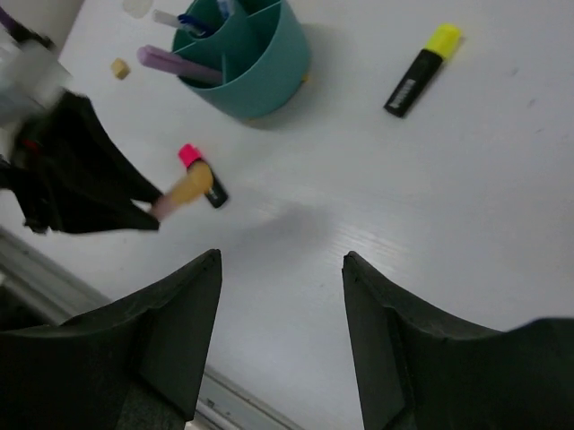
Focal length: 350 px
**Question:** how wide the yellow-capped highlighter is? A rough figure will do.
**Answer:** Around 24 mm.

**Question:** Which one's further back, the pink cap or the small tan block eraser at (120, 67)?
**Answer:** The small tan block eraser.

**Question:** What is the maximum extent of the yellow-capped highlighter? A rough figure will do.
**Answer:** Around 107 mm.

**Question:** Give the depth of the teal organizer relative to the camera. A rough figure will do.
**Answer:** Around 375 mm.

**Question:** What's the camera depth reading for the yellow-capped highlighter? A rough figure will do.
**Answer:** Around 359 mm.

